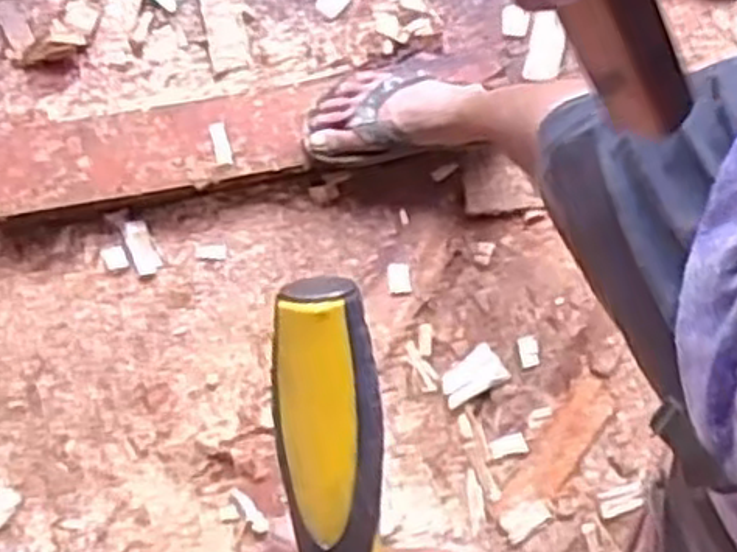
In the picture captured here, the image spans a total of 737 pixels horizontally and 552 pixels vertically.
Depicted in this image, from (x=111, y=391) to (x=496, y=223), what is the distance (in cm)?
51.9

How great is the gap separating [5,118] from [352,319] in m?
1.158

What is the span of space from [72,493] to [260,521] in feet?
0.762

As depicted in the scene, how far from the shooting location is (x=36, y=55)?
133.4 cm

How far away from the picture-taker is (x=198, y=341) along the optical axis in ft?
4.160

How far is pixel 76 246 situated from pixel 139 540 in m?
0.366

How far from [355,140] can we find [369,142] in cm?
1.7

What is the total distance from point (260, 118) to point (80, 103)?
10.22 inches

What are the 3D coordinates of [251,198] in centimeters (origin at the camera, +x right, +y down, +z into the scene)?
(-14.8, -10.1, 127.0)

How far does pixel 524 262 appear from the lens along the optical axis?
49.09 inches

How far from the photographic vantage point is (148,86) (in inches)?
51.87

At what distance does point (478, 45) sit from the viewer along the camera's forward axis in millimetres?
1277

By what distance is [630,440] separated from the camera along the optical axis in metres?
1.214

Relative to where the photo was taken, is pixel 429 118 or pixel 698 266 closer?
pixel 698 266

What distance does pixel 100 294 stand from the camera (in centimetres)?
128.3

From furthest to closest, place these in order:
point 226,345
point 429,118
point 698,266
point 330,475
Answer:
point 226,345 → point 429,118 → point 698,266 → point 330,475

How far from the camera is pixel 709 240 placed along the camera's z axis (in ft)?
1.628

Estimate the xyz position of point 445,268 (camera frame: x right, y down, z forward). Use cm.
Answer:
(9.8, -1.1, 125.2)

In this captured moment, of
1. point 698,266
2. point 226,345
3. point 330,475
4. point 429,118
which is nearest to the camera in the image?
point 330,475

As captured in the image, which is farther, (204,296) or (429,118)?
(204,296)

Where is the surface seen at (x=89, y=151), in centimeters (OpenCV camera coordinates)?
(-34.4, -15.6, 124.5)

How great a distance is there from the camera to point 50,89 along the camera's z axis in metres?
1.327

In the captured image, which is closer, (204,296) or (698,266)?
(698,266)
